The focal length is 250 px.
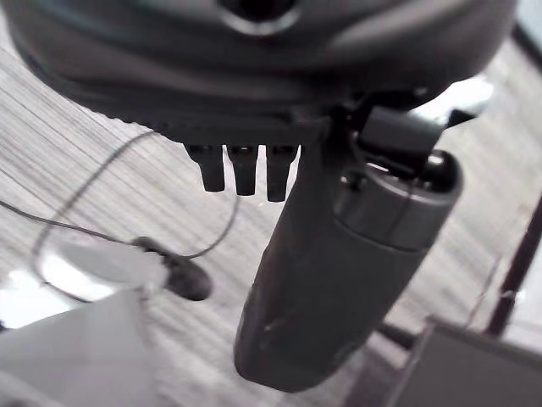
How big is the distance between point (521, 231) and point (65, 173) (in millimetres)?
1396

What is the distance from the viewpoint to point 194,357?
22.95 inches

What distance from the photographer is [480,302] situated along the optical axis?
2.772 feet

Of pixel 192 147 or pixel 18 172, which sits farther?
pixel 18 172

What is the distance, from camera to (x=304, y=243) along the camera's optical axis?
0.067m

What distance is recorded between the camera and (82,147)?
0.508m

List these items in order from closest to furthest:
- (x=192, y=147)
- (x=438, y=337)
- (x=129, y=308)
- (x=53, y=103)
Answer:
(x=192, y=147), (x=129, y=308), (x=438, y=337), (x=53, y=103)

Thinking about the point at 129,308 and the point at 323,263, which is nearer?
the point at 323,263

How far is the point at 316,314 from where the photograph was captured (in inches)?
3.09

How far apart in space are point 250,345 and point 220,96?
86mm

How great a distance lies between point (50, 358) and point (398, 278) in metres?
0.131

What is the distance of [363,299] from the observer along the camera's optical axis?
69mm

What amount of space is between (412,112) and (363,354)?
80.1 centimetres

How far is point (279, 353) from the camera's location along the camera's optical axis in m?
0.092

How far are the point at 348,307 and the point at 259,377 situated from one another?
2.20 inches

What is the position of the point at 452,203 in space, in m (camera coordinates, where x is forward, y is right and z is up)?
(0.055, 0.038, 0.002)

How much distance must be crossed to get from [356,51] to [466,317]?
1039 millimetres

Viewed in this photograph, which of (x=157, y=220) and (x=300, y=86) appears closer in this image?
(x=300, y=86)

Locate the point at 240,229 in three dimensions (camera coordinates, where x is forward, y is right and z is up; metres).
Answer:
(0.640, -0.078, -0.039)

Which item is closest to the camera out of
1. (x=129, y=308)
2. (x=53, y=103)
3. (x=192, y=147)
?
(x=192, y=147)

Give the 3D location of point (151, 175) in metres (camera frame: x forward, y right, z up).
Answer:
(0.543, -0.255, 0.082)

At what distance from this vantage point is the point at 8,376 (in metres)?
0.081

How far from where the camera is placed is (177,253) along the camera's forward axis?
0.554 m
